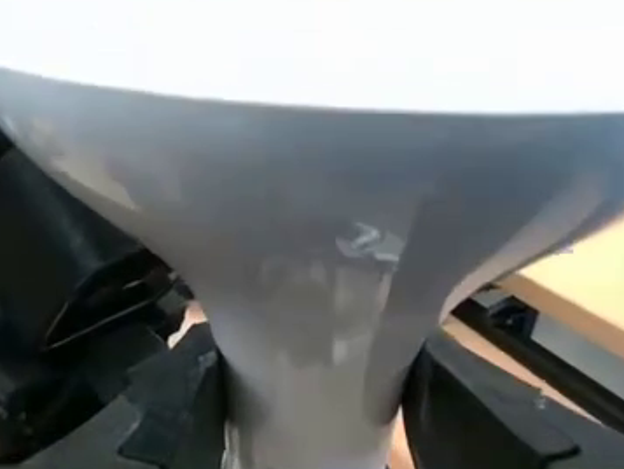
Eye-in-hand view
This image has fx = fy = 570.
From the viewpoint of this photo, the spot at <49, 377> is 5.3 inches away.
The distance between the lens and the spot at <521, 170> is 2.0 inches.
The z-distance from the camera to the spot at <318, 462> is 3.7 inches.
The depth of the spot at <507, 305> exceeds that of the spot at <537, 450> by 19.4 inches.
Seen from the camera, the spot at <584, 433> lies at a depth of 2.6 inches.
